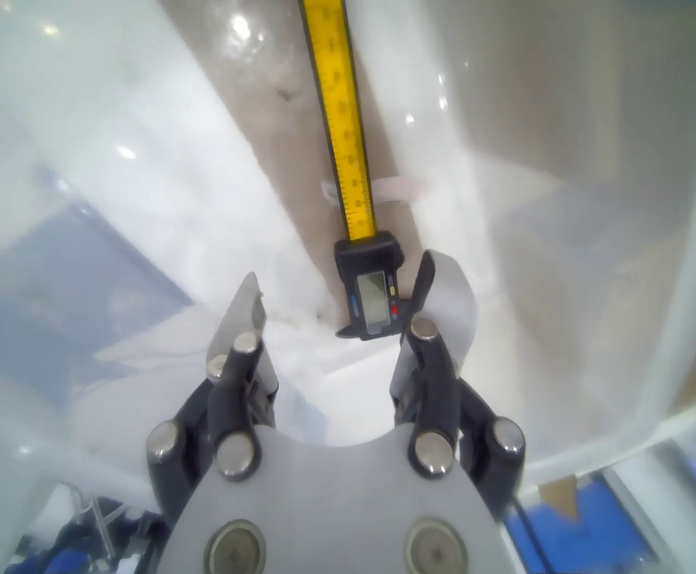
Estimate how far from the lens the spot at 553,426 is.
around 11.8 centimeters
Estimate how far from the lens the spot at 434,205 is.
around 13.7 centimeters
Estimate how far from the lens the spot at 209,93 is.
around 10.3 centimeters
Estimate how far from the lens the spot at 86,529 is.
around 146.4 centimeters
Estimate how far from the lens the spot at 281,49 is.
around 9.6 centimeters
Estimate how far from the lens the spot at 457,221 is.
around 14.4 centimeters
